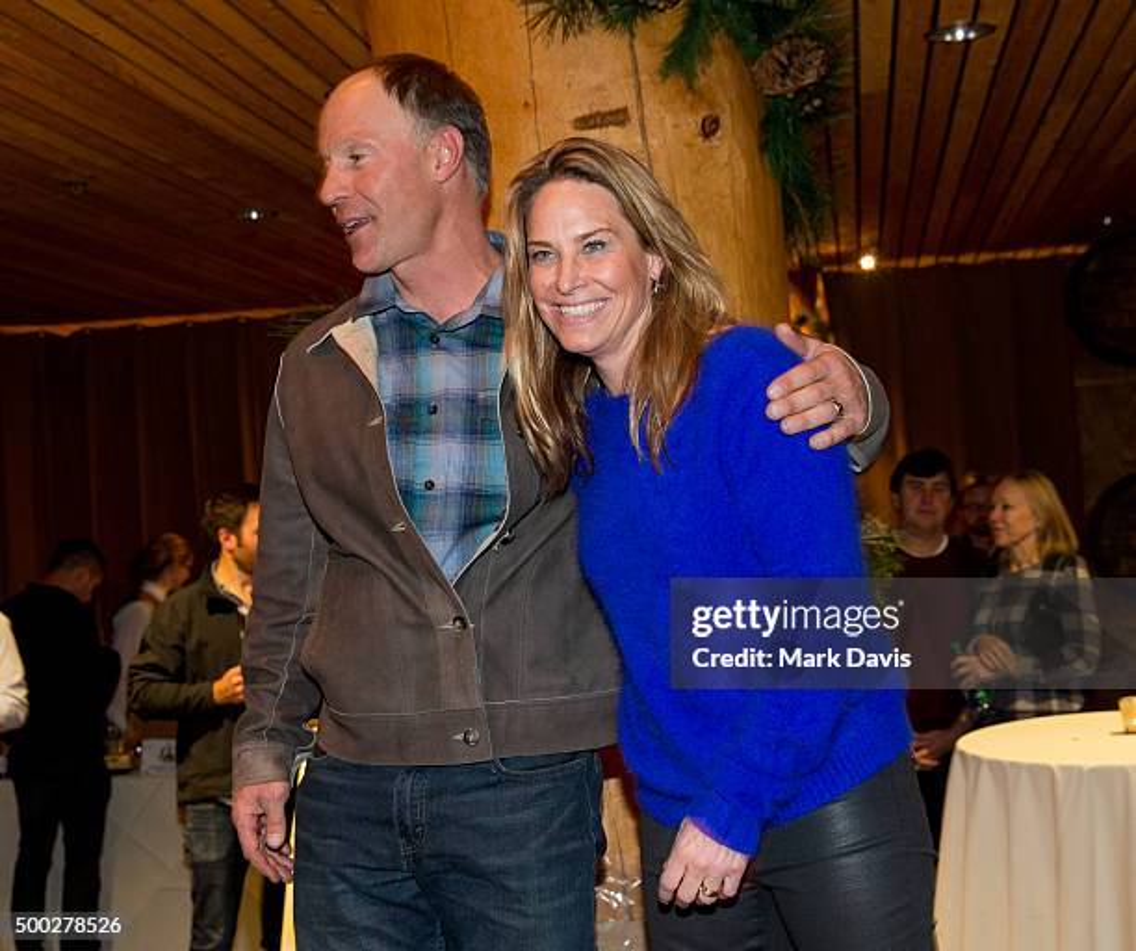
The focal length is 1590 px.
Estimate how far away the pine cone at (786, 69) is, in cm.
282.4
